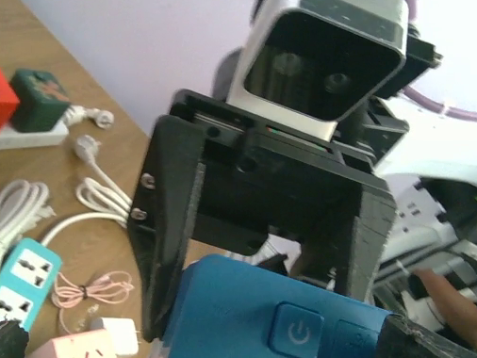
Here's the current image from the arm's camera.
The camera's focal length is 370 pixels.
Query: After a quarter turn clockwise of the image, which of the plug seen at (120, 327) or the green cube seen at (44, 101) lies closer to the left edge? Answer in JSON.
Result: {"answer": "the plug"}
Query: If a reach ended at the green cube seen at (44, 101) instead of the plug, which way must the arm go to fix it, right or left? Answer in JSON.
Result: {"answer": "right"}
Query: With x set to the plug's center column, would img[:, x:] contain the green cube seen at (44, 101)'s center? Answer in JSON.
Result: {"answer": "no"}
